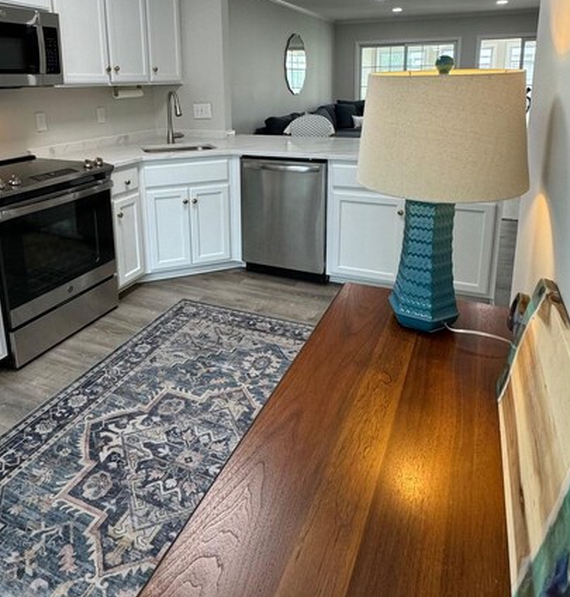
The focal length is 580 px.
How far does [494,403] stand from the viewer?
111 centimetres

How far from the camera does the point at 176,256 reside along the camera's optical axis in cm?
410

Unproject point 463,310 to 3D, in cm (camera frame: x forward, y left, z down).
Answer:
(157, -47, 3)

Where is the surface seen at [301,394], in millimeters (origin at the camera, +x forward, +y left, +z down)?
(1128, -31, 189)

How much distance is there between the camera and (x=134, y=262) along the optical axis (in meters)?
3.85

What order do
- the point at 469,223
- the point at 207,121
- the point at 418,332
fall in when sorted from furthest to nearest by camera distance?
the point at 207,121
the point at 469,223
the point at 418,332

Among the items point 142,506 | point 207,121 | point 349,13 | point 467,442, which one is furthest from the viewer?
point 349,13

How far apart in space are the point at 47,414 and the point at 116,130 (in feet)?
8.94

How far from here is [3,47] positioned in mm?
2909

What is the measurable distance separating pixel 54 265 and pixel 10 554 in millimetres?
1696

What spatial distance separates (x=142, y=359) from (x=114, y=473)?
94cm

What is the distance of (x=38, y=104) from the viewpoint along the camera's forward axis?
3.63 m

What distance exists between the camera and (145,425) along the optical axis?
2.34m

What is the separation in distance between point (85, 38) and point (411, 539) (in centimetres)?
368

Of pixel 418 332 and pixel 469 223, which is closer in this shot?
pixel 418 332

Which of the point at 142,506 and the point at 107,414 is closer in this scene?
the point at 142,506

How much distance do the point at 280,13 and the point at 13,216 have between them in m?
6.84

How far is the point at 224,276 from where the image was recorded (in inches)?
168

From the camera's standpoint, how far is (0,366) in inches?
112

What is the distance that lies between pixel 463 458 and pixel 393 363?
0.33 m

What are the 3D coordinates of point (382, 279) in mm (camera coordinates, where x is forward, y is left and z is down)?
(3887, -636, -122)

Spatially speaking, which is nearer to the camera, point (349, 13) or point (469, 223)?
point (469, 223)

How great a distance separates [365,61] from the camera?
1114 cm
